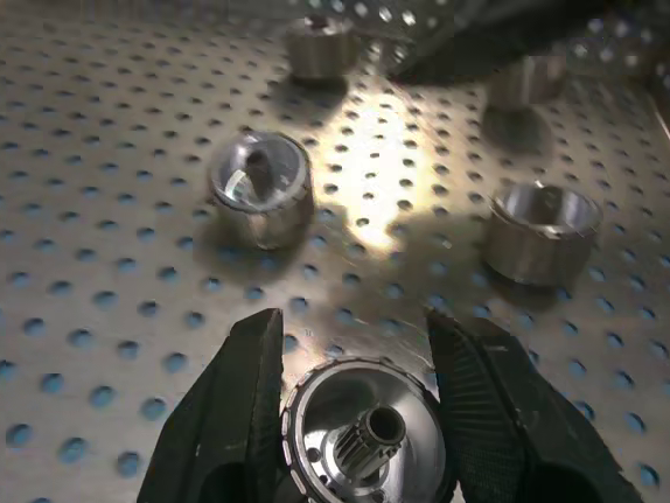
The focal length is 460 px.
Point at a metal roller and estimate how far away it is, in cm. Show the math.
Position in the image: (542, 230)
Opposite edges: (531, 283), (552, 185)
Span in the image = sqrt((552 - 531)^2 + (283 - 185)^2) = 100 px
Real span: about 3.7 cm
Depth = focal length * real span / span in the image = 460 * 3.7 / 100 = 17.0 cm
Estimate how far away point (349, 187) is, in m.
0.195
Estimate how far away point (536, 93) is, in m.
0.230
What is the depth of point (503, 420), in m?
0.069
